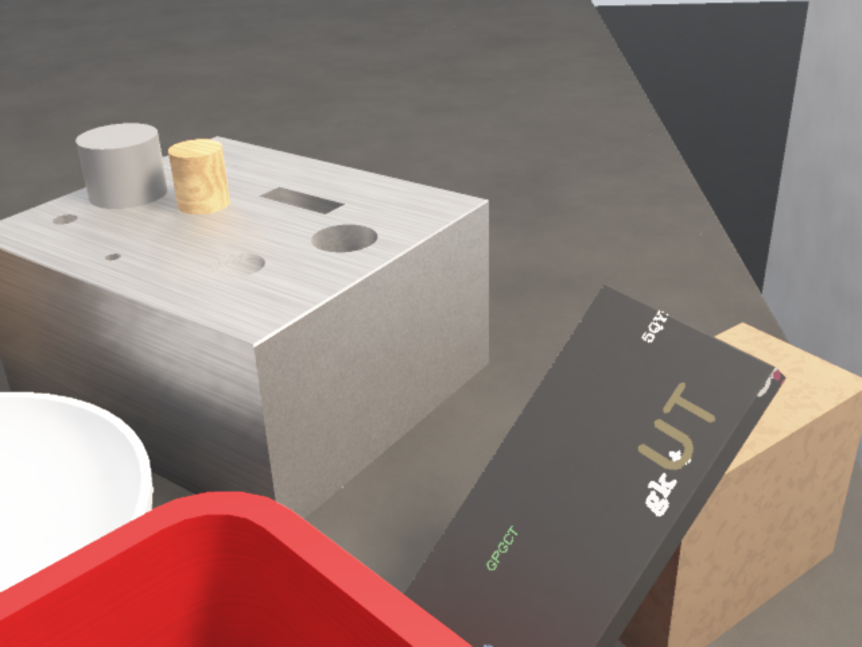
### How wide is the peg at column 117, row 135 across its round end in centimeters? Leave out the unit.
3.0

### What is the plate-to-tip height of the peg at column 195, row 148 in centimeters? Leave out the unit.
2.2

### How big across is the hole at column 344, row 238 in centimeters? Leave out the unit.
2.4

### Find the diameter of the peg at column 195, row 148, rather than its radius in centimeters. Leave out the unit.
2.0

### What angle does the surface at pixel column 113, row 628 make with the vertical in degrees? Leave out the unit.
0

